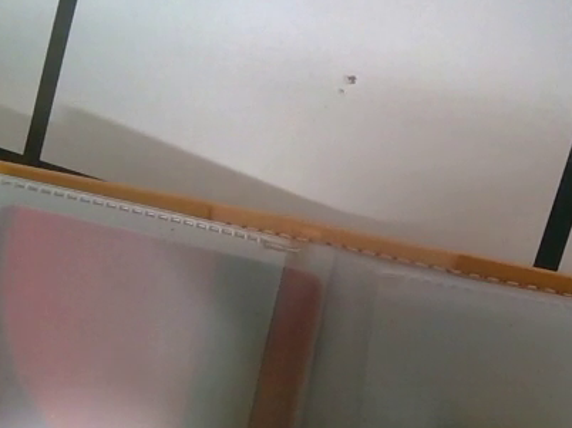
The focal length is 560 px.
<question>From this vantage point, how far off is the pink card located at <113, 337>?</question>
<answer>98 mm.</answer>
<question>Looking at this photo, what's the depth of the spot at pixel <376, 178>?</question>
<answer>97 mm.</answer>
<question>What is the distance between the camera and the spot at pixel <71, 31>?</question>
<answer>117 mm.</answer>
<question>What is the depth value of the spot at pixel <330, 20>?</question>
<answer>101 mm.</answer>
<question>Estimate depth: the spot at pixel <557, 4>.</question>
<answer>89 mm.</answer>
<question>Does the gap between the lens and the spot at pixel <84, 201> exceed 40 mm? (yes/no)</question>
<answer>Yes.</answer>
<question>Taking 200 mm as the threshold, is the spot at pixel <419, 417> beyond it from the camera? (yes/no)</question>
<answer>No.</answer>
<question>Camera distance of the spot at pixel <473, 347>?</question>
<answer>80 mm.</answer>
